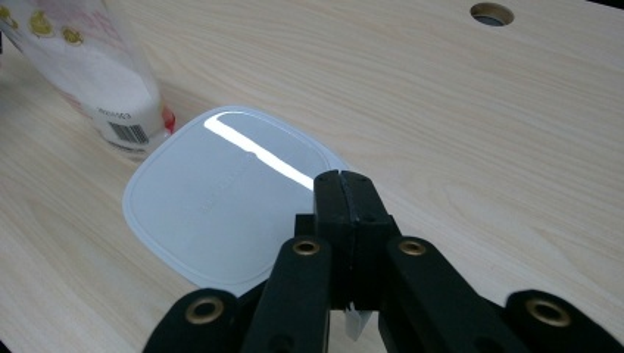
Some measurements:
The distance from the camera to pixel x=74, y=131 is 0.30 meters.
In camera coordinates, pixel x=117, y=281 has a depth of 0.22 meters.
The distance from the camera to pixel x=19, y=144 is 0.29 meters.
